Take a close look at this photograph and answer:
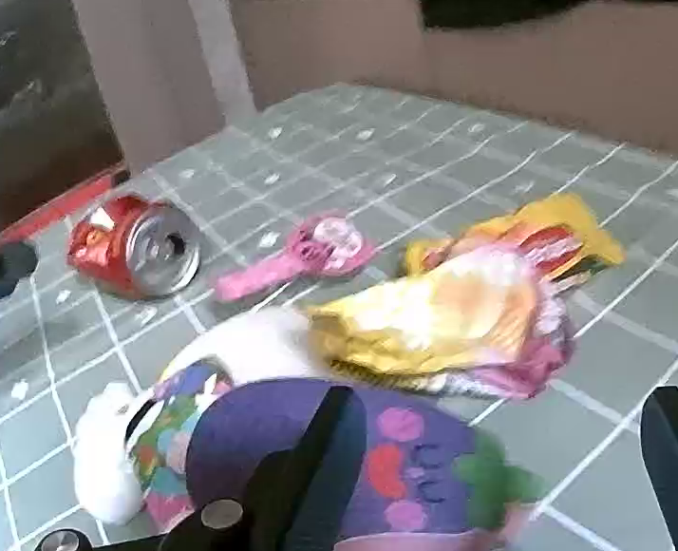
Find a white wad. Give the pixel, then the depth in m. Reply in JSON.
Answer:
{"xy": [107, 451], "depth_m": 0.228}

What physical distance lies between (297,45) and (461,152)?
419mm

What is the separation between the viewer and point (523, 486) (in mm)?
167

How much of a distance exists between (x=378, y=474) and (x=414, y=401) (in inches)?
1.35

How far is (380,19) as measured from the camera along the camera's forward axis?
0.571 m

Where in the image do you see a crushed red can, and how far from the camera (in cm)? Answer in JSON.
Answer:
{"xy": [133, 245], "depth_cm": 34.1}

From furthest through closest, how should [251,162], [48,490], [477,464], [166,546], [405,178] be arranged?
[251,162], [405,178], [48,490], [477,464], [166,546]

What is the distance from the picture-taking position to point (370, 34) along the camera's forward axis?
1.965 ft

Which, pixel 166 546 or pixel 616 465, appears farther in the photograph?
pixel 616 465

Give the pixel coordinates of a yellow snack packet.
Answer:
(516, 247)

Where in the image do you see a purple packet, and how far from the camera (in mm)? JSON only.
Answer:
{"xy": [402, 475], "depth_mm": 168}

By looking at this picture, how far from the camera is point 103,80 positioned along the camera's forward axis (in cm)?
87.6

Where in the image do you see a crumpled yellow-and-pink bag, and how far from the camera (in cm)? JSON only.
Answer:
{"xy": [449, 328], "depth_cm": 23.3}

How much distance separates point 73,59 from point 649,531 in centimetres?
137.3

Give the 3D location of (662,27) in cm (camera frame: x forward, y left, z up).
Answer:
(31.2, -20.2, 16.4)

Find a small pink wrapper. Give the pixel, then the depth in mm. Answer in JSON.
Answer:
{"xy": [302, 256], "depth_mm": 324}

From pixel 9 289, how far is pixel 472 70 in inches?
16.20

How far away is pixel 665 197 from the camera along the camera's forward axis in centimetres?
31.4

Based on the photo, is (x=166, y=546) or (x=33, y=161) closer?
(x=166, y=546)

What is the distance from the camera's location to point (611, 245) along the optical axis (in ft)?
0.922

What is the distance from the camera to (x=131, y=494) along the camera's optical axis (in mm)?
228

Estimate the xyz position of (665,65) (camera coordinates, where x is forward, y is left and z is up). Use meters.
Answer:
(0.325, -0.210, 0.142)

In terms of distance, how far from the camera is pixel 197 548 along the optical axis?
0.246 feet
